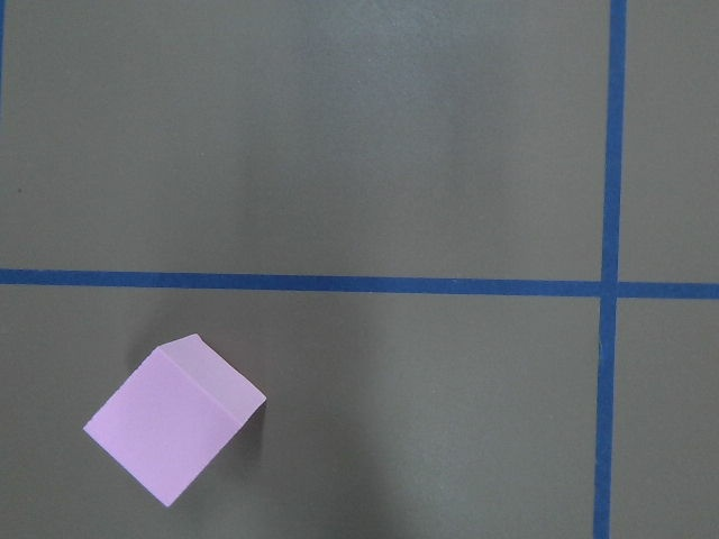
End to end, the light pink block spans about 85 mm.
In reality, the light pink block is 61 mm wide.
